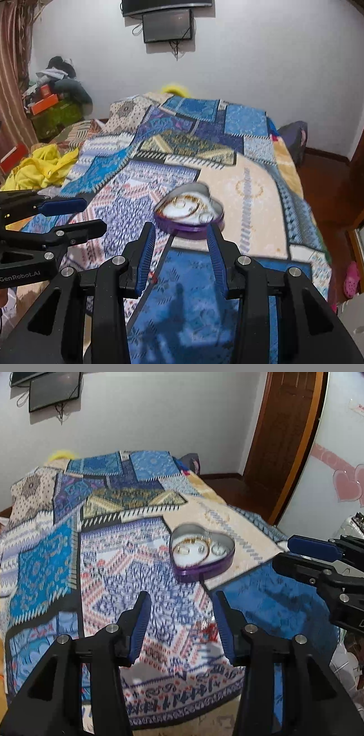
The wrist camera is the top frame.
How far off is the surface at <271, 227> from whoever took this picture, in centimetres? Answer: 22.9cm.
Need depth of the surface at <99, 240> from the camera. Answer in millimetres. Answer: Somewhere near 227mm.
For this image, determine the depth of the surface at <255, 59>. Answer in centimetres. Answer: I'd estimate 104.0cm.
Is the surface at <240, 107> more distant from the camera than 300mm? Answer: yes
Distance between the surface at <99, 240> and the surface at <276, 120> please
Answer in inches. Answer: Close to 64.7in.
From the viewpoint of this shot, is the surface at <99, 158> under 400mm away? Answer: no
